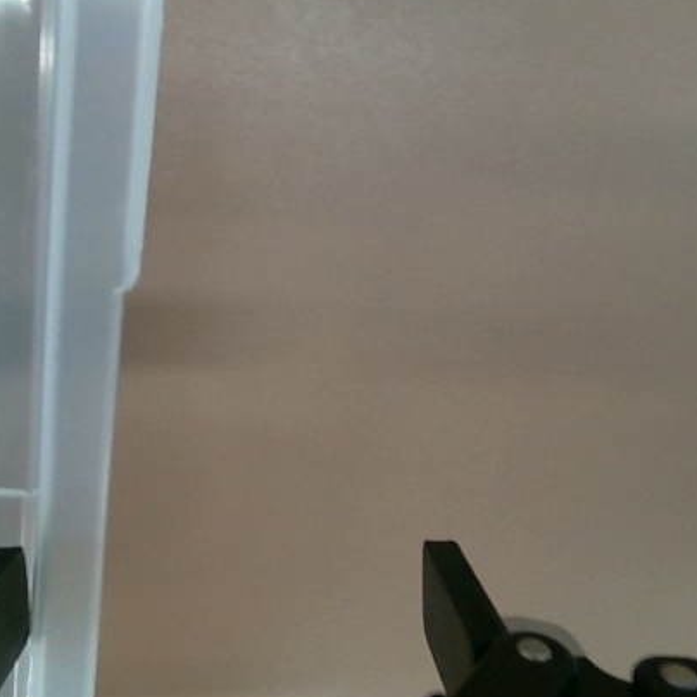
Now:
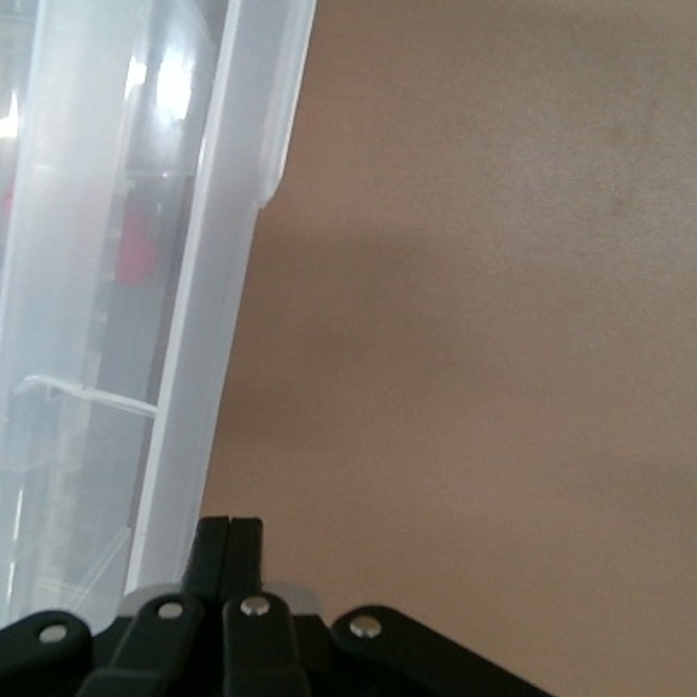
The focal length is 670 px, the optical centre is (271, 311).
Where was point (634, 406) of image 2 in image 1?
[163, 299]
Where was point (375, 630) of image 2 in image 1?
on the gripper
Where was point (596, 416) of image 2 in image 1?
[131, 314]
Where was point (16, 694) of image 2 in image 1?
on the gripper
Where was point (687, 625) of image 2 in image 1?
[243, 477]
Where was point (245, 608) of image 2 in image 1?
on the gripper
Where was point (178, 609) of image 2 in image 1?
on the gripper
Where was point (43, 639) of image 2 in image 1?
on the gripper
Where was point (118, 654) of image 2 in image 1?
on the gripper
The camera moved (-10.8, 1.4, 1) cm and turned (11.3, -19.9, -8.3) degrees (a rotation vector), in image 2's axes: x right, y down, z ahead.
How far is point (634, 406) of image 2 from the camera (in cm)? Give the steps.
Same point in image 1: (163, 299)
Lens distortion: small
With the camera's turn undone = (163, 299) rotated by (-11.3, 19.9, 8.3) degrees = (391, 435)
Parallax in x = 391 - 634 = -243 px
Pixels from centre = 391 - 271 = 120 px
Depth = (focal length * move right - pixels from centre * move ahead) / parallax = (670 * (-10.8) - 120 * 1) / (-243) = (-7236 - 120) / (-243) = -7356 / (-243) = 30.3 cm
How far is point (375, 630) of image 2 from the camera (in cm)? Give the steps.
Same point in image 1: it moves with the camera, so can't triangulate
Depth by eye ~ 10.7 cm
